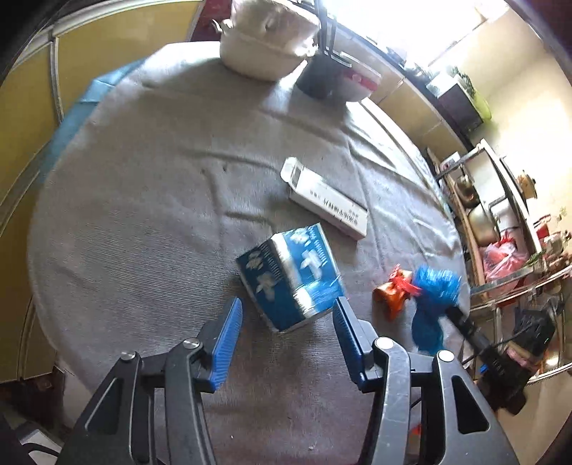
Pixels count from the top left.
Query: Measure the width of the blue-and-white carton @ x=291, y=275 from the image.
Result: 2.9 inches.
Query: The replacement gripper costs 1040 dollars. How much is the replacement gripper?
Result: 1040 dollars
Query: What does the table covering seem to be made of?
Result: It seems to be made of fabric.
Query: Give the depth of the blue-and-white carton @ x=291, y=275 relative to the camera.
Result: 5.9 inches.
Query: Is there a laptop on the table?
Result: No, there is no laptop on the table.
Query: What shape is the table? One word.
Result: Round
